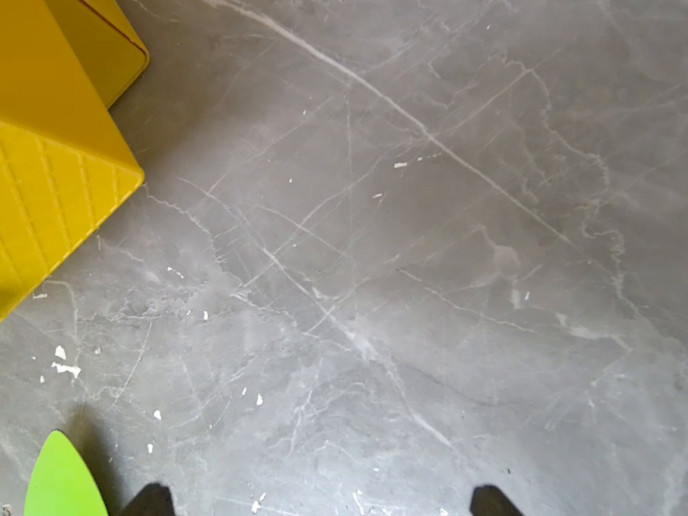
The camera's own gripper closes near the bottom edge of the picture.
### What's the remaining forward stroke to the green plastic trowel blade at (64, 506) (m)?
0.102 metres

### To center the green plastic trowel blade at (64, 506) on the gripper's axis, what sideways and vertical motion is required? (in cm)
14.7 centimetres to the left, then 14.4 centimetres down

